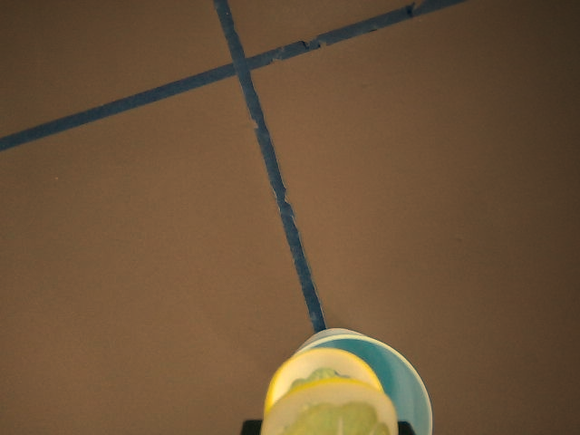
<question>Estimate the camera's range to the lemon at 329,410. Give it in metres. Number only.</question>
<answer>0.13</answer>
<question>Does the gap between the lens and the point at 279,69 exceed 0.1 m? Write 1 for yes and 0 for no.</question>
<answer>1</answer>
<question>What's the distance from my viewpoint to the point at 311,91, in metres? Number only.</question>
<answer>0.30</answer>
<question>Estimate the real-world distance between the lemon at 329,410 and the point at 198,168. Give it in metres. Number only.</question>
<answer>0.21</answer>
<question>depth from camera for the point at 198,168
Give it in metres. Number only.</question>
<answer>0.30</answer>
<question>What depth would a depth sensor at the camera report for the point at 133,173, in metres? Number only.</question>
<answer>0.30</answer>
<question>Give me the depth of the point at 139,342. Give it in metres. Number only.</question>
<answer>0.29</answer>
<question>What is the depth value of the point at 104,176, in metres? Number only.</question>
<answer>0.30</answer>
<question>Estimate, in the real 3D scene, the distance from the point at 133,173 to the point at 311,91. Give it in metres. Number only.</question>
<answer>0.14</answer>
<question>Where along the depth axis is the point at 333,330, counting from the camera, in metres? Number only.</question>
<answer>0.27</answer>
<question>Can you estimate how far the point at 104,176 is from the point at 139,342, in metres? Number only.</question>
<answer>0.12</answer>
